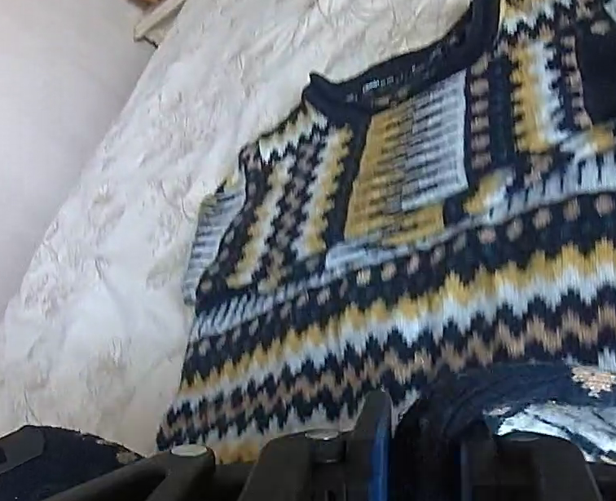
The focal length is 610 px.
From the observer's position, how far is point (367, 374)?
0.32 m

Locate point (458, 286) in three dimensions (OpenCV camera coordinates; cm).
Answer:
(7.7, 1.9, 30.6)

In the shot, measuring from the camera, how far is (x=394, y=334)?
0.32 m

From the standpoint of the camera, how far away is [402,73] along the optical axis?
47.5 centimetres

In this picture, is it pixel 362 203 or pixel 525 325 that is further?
pixel 362 203

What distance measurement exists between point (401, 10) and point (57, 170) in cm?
142.3

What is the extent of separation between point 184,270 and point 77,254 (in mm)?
261

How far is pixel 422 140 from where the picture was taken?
391 millimetres

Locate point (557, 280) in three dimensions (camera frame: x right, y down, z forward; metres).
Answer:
(0.115, 0.014, 0.264)

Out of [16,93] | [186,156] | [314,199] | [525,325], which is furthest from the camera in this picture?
[16,93]

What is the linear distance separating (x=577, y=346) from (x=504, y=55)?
0.773ft

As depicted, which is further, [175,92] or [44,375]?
[175,92]

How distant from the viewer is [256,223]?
48.8 cm

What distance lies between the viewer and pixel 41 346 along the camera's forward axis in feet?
2.21

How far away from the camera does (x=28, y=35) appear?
1676 millimetres

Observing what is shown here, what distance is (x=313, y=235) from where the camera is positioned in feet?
1.36

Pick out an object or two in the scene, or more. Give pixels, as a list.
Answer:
- hem (587, 395)

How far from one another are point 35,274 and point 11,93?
106.1 centimetres
